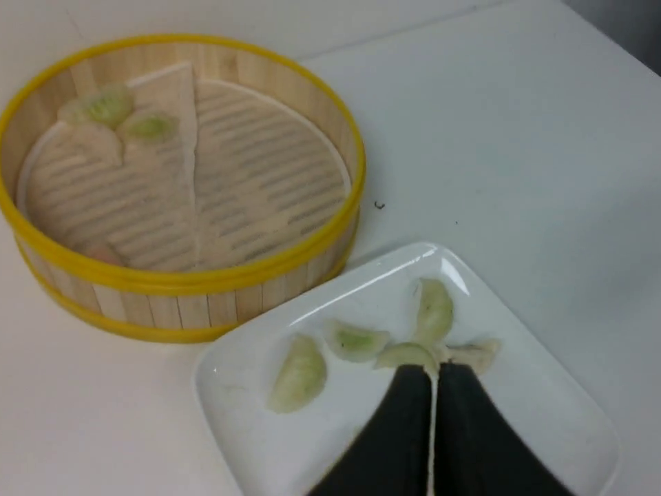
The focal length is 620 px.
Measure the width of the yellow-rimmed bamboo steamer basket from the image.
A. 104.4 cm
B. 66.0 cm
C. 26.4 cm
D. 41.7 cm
C
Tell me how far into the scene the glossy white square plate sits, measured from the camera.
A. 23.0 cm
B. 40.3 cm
B
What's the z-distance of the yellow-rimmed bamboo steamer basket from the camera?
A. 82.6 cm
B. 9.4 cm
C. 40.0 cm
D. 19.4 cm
C
